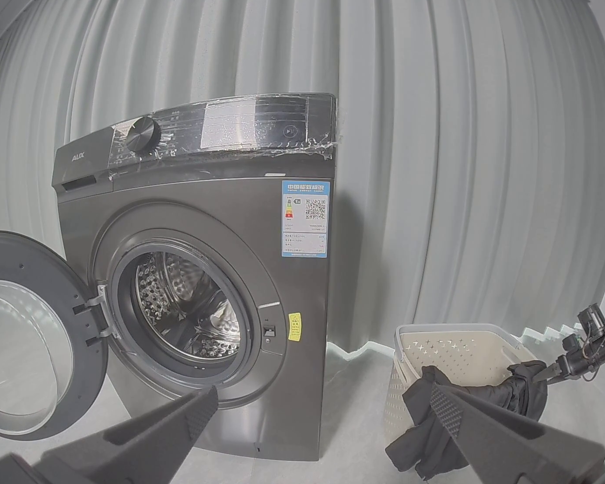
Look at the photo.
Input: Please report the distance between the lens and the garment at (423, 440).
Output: 0.336 metres.
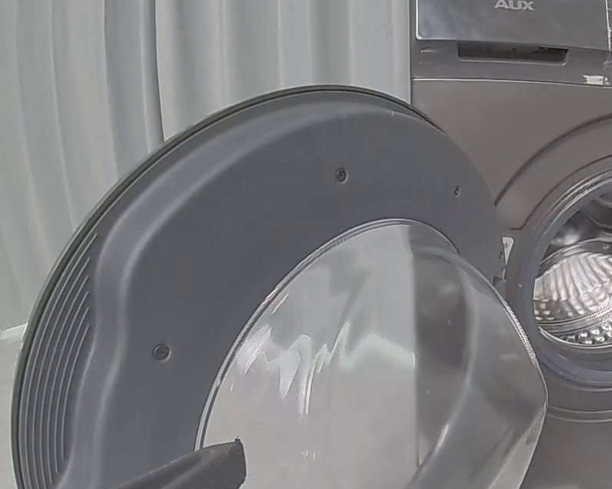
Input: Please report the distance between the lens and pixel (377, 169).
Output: 0.249 metres.
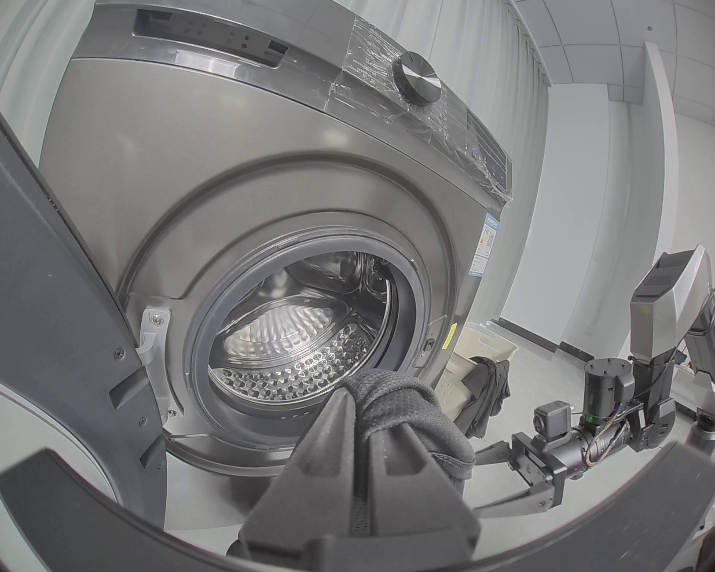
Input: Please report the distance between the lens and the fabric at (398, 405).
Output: 0.077 metres.
